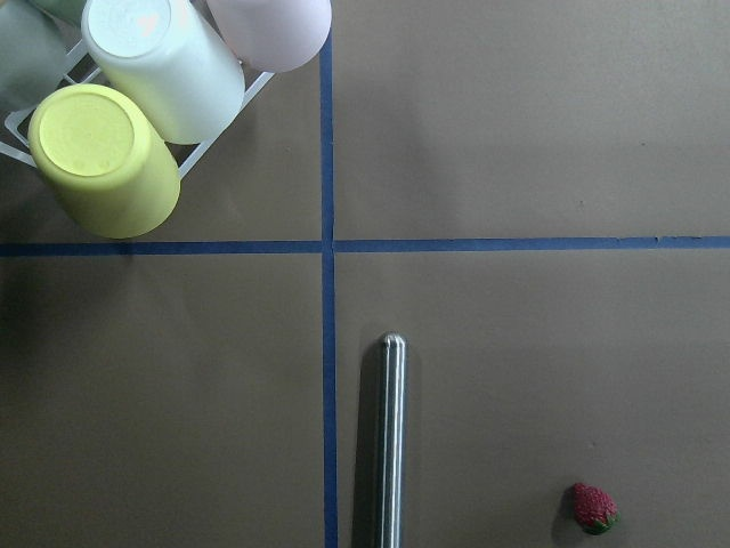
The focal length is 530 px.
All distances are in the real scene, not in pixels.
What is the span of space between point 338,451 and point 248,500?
0.077 m

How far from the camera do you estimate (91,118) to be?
263mm

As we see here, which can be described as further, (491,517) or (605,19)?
(605,19)

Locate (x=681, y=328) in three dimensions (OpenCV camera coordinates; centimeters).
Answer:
(25.1, 4.1, 42.1)

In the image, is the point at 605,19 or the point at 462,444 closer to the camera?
the point at 462,444

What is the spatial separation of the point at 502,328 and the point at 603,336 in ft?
0.265

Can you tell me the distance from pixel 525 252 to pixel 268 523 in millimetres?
288

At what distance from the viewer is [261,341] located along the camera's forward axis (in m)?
0.412

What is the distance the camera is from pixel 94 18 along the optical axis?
0.265 metres

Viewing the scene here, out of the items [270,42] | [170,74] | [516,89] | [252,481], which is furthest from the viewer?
[516,89]

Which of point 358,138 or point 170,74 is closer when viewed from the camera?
point 170,74

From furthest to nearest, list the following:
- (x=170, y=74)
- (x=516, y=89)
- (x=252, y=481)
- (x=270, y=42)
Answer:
(x=516, y=89) > (x=252, y=481) > (x=270, y=42) > (x=170, y=74)

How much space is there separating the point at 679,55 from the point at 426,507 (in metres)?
0.420

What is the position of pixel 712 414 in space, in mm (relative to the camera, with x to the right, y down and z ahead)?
(274, 109, 417)

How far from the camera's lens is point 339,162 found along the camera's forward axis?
1.390 ft

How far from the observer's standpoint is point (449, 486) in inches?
16.06

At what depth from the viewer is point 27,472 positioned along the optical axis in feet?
1.314

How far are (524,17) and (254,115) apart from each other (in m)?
0.235

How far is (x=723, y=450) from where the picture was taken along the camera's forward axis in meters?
0.415

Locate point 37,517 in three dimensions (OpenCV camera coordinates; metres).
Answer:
(-0.248, 0.182, 0.398)

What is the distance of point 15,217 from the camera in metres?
0.414

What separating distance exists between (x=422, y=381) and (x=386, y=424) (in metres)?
0.044

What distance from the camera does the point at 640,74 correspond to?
0.435 m
